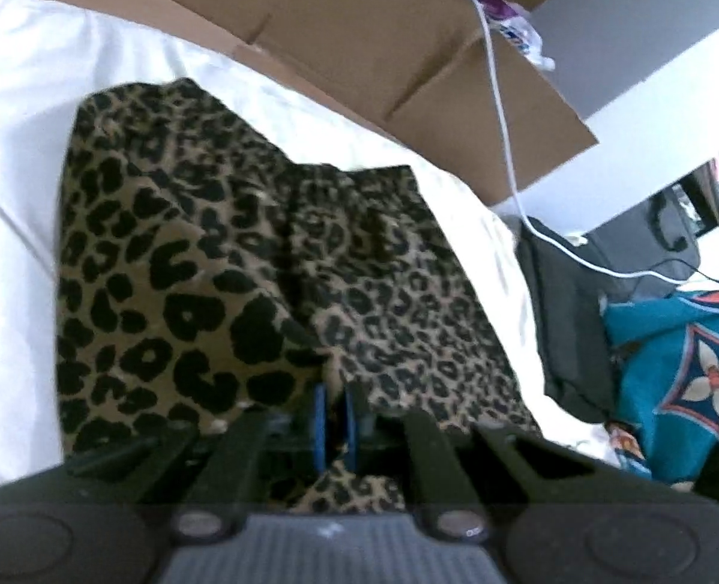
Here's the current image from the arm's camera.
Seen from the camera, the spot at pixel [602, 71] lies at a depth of 53.7 centimetres.
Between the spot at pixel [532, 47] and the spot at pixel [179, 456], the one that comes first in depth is the spot at pixel [179, 456].
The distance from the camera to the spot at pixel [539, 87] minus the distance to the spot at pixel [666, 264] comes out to -35.3 centimetres.
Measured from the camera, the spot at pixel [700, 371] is 56.5 centimetres away.
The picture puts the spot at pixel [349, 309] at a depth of 35.5 centimetres.
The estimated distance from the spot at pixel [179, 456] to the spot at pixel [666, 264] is 107.6 centimetres.
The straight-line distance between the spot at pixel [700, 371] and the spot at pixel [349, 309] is 62.3 centimetres.
